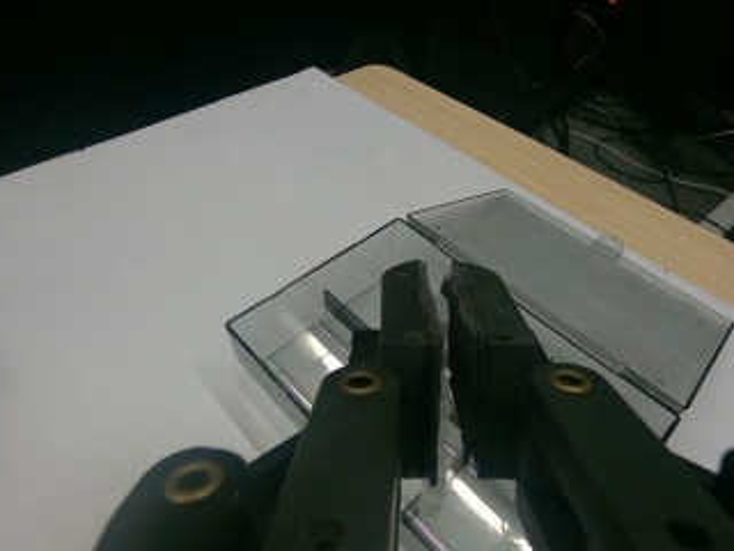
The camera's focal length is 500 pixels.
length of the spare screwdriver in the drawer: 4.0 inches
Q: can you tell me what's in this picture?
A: a black robot gripper is held over a clear plastic case with compartments, which sits on a white sheet on a wooden table, with some cables in the dark background.
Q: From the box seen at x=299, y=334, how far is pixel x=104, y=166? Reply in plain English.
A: The segment joining the box seen at x=299, y=334 and pixel x=104, y=166 has a length of 24.0 centimetres.
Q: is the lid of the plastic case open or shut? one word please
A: open
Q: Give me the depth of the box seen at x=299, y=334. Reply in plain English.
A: Seen from the camera, the box seen at x=299, y=334 lies at a depth of 29.9 centimetres.
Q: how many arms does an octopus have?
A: eight arms
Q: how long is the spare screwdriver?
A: 4.0 inches
